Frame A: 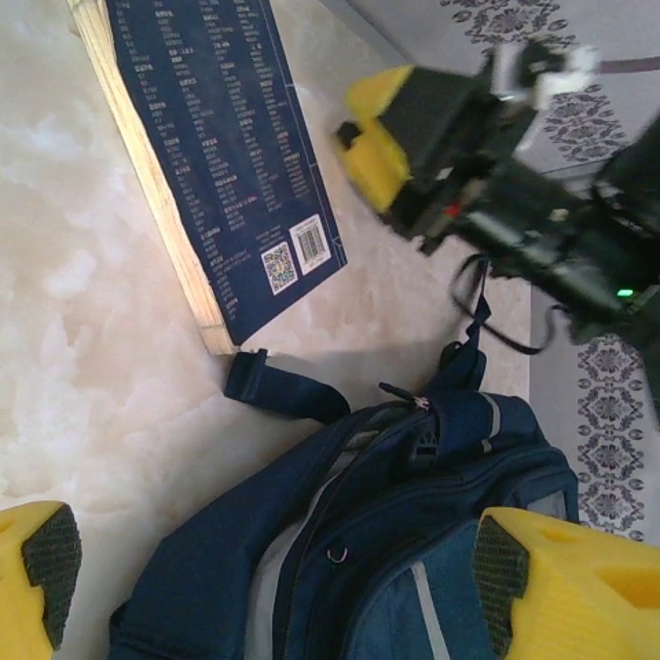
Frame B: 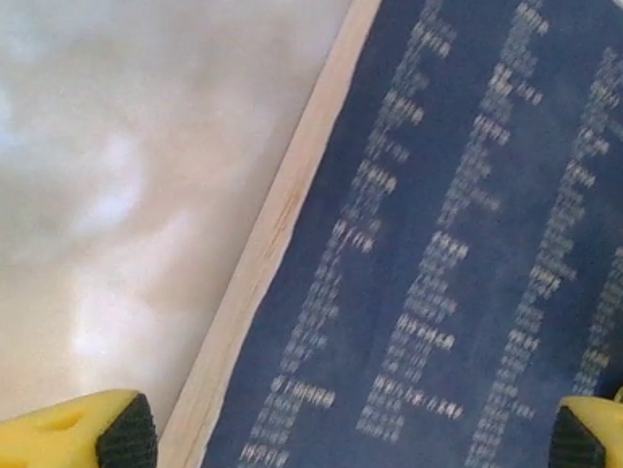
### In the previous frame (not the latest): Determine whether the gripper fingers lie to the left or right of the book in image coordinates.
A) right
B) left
A

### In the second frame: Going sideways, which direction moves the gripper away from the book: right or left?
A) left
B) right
A

